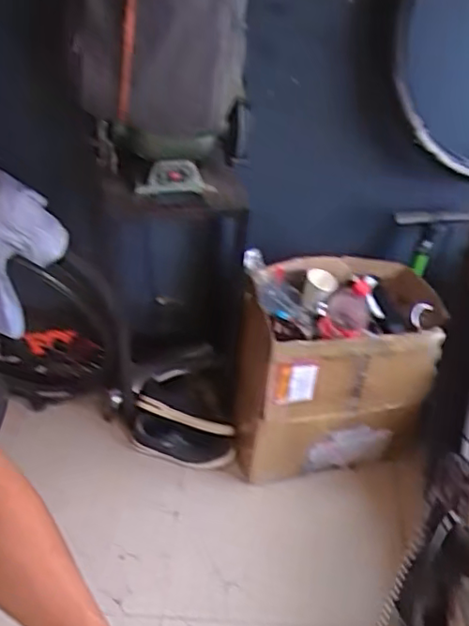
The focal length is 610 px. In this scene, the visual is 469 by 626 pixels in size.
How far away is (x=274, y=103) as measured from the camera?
1.290m

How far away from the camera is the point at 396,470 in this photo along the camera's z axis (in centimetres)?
156.0

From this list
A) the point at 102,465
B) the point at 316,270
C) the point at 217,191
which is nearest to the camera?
the point at 217,191

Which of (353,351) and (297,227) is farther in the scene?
(297,227)

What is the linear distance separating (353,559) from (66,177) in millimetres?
1172

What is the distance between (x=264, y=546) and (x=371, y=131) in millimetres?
984

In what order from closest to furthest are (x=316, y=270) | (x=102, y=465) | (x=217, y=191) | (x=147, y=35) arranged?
(x=147, y=35)
(x=217, y=191)
(x=316, y=270)
(x=102, y=465)

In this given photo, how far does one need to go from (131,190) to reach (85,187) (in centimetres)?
34.0

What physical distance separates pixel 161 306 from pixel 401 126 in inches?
31.53

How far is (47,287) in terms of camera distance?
1.468 metres

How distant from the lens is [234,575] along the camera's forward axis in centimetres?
137.5

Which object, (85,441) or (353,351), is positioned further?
(85,441)

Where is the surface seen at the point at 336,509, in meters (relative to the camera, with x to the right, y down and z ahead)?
(0.265, 0.511, 1.516)

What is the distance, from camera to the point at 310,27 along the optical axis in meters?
1.185

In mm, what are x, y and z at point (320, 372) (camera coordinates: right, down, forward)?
(196, 137, 1354)

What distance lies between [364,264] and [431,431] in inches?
21.48

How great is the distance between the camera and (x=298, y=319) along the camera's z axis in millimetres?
1389

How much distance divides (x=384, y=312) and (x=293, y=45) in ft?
1.935

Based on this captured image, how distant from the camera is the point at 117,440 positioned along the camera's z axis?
1.621 metres

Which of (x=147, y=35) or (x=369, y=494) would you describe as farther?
(x=369, y=494)

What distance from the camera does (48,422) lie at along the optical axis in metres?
1.617

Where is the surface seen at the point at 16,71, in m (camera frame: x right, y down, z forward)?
(-0.492, -0.541, 1.502)

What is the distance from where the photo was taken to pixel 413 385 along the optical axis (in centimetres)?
138.0
